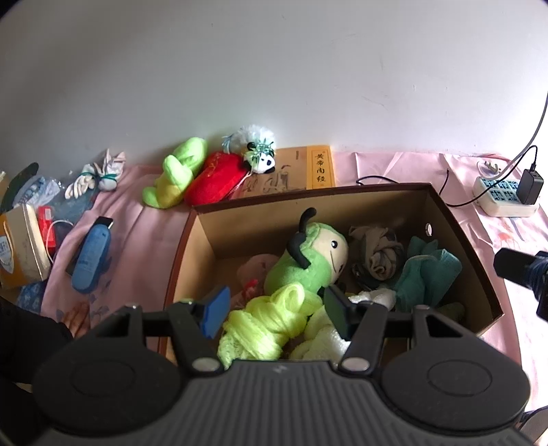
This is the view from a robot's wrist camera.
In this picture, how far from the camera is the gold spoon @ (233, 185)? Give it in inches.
I don't see the gold spoon anywhere in the frame.
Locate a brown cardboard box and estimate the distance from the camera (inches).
(191, 236), 11.4 inches
